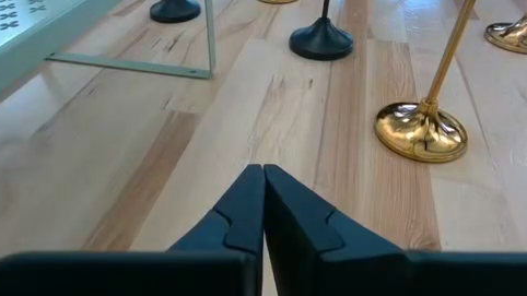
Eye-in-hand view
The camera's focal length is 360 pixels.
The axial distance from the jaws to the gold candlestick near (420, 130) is 15.4 centimeters.
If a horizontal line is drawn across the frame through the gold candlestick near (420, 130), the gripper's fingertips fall below it.
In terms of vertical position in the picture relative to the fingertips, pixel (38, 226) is further down.
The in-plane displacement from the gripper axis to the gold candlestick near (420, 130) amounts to 13.3 centimeters to the right and 4.3 centimeters down.
